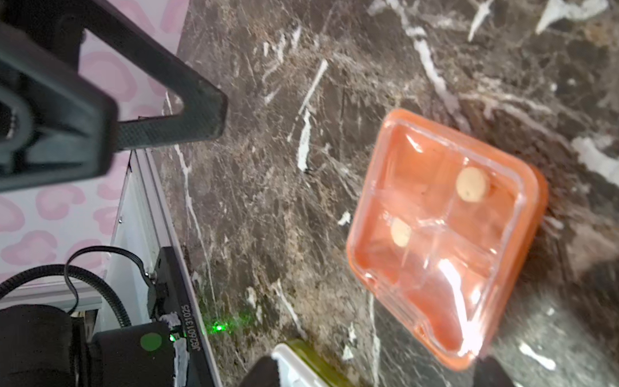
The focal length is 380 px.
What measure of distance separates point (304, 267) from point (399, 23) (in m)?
0.135

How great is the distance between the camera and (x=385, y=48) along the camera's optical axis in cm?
17.6

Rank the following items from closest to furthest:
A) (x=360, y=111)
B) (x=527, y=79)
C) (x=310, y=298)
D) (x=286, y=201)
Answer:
(x=527, y=79)
(x=360, y=111)
(x=310, y=298)
(x=286, y=201)

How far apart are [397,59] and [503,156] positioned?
0.256 feet

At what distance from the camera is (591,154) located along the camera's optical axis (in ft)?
0.338

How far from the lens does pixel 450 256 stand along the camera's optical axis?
0.131m

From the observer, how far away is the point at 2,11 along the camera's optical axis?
0.140 m

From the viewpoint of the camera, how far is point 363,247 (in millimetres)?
166

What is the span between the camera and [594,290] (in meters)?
0.103

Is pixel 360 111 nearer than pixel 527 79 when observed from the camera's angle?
No

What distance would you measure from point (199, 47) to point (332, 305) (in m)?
0.284

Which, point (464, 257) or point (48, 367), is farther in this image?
point (48, 367)

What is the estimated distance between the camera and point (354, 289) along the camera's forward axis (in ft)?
0.632

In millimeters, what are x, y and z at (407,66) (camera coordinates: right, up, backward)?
(45, 53, -164)

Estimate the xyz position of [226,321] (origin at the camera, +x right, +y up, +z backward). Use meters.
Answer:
(-0.059, -0.089, -0.314)

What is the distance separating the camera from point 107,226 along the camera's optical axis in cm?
64.7

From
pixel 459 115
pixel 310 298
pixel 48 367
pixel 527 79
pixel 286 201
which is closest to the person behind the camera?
pixel 527 79

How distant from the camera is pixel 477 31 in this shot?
5.32 inches

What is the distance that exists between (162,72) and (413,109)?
98 millimetres

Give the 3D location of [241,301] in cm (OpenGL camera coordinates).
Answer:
(-4.6, -7.1, -29.4)

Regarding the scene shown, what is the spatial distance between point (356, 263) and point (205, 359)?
0.223 meters

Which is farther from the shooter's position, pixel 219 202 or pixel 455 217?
pixel 219 202

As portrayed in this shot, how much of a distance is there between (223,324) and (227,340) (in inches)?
0.51
